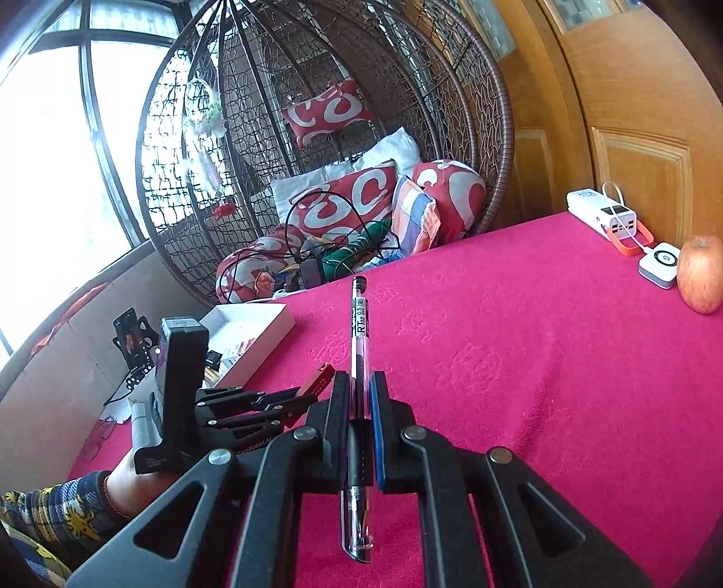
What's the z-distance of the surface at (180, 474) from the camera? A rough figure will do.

13 centimetres

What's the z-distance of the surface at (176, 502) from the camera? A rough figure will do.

4 centimetres

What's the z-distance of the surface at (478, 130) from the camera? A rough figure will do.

54 centimetres

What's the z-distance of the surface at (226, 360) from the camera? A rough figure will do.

38 centimetres

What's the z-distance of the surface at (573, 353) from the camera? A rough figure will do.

20 centimetres

